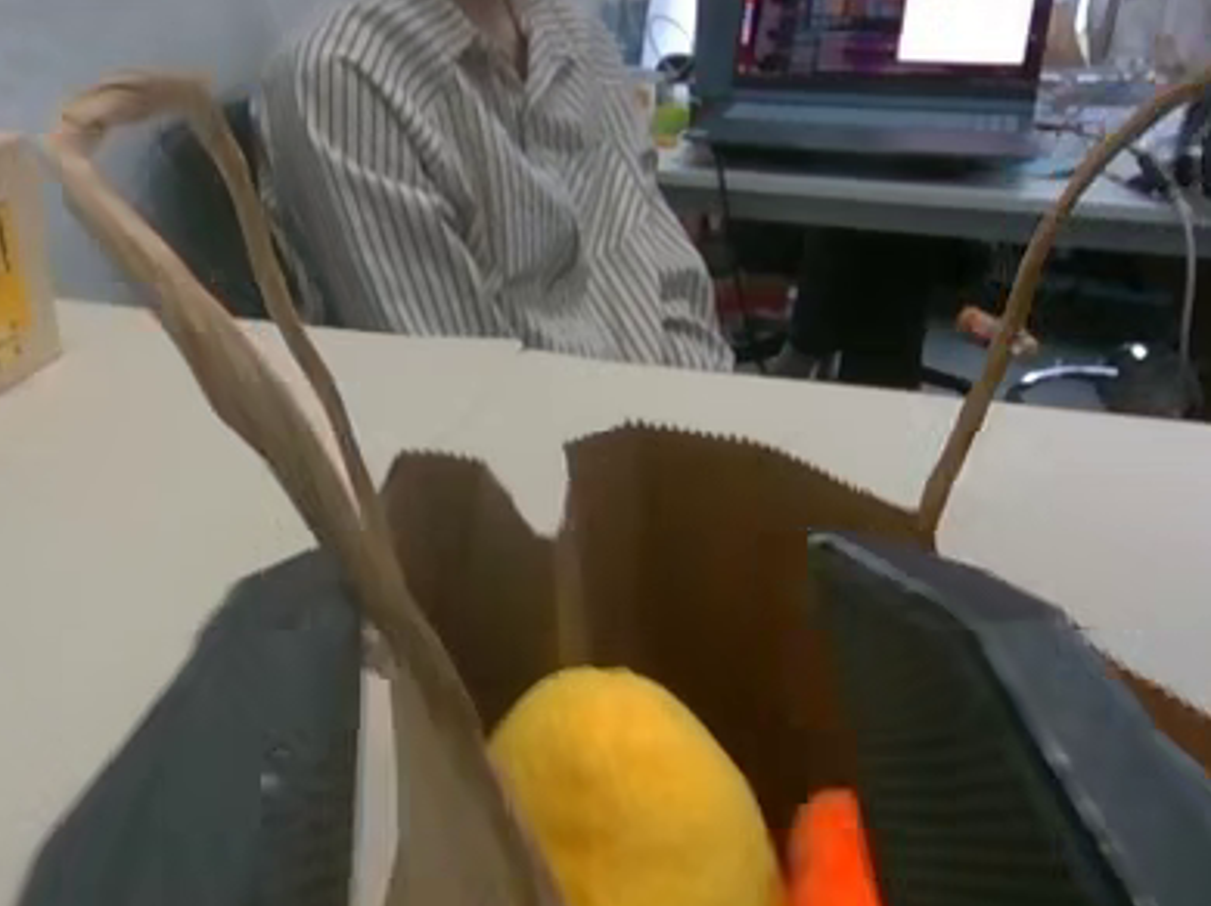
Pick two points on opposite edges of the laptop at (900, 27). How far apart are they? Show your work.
Real span ≈ 33.6 cm
Edge pixels: (725, 21), (1045, 33)
Apparent span = √((1045 − 725)² + (33 − 21)²) = 320 px
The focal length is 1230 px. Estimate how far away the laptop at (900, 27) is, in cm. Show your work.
Distance from the camera = focal length × real span ÷ apparent span = 1230 × 33.6 ÷ 320 = 129.2 cm
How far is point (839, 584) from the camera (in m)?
0.095
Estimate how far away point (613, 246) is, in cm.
112.5
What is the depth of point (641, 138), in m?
1.165
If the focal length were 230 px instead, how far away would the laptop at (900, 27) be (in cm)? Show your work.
Distance from the camera = focal length × real span ÷ apparent span = 230 × 33.6 ÷ 320 = 24.1 cm
